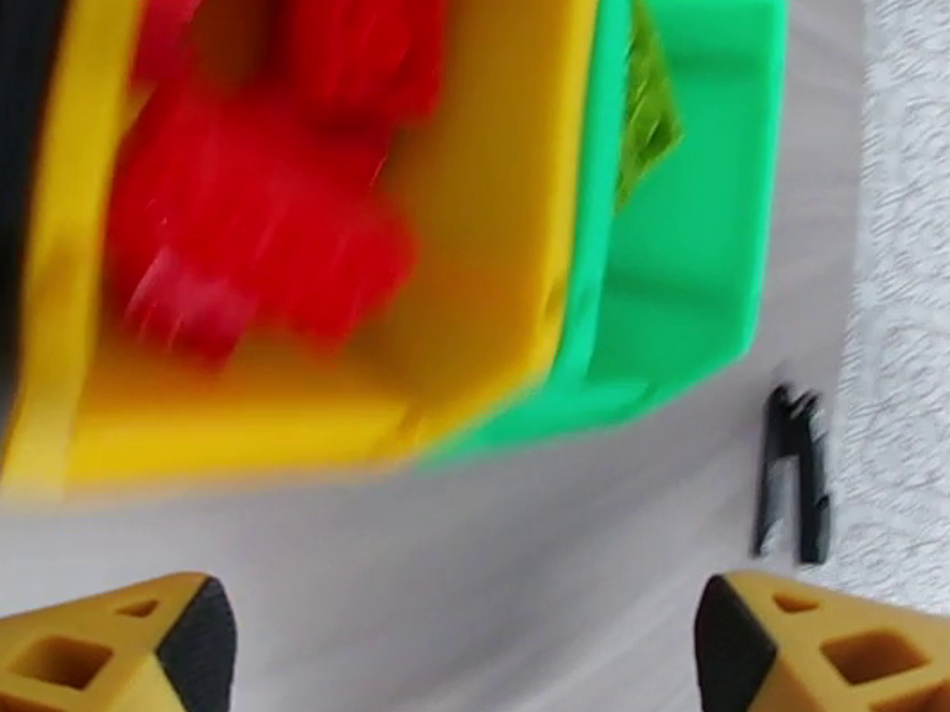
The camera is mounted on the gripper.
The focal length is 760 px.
To back off from the yellow bin at (241, 424), should the gripper slide right or left?
A: right B: left
A
Looking at this photo, which direction (right or left) should the gripper shift to avoid the green bin at (694, 182)?
A: left B: right
A
To head to the yellow bin at (241, 424), should the green bin at (694, 182) move down or up in the image?
A: down B: up
A
